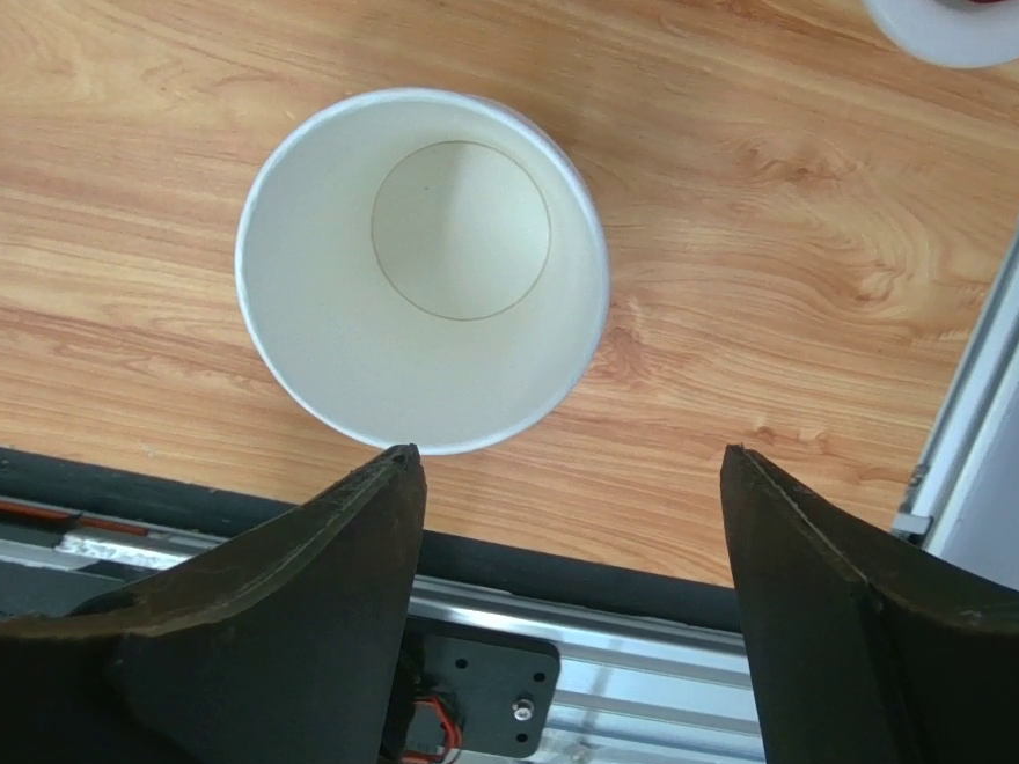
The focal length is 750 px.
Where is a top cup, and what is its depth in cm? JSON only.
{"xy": [422, 256], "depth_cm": 26.3}
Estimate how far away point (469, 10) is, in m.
0.290
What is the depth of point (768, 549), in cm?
11.0
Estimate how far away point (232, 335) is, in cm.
32.7
